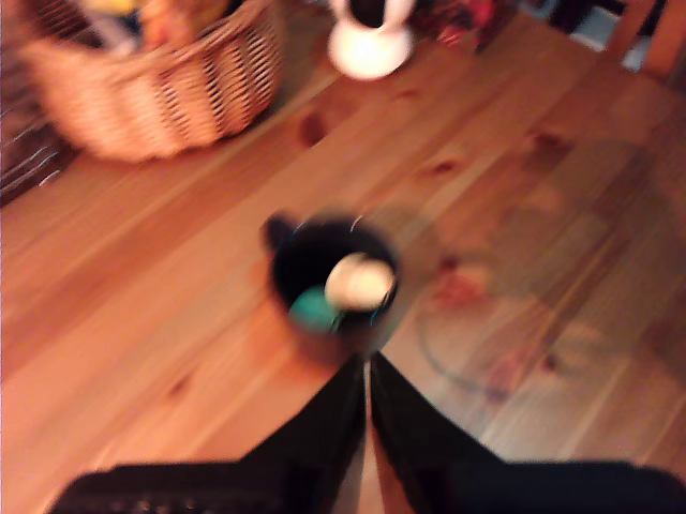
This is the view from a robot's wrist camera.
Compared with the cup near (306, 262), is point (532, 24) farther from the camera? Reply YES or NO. YES.
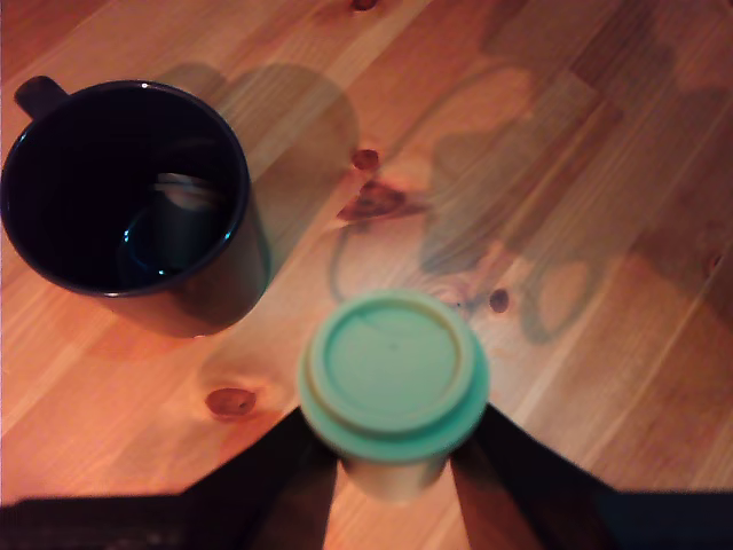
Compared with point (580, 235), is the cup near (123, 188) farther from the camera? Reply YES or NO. NO.
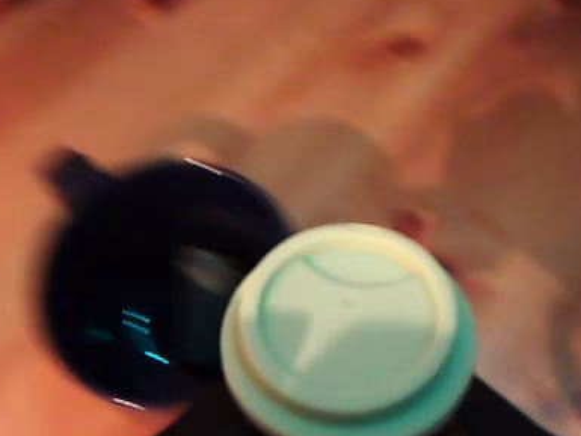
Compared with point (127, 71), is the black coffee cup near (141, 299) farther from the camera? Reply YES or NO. NO.
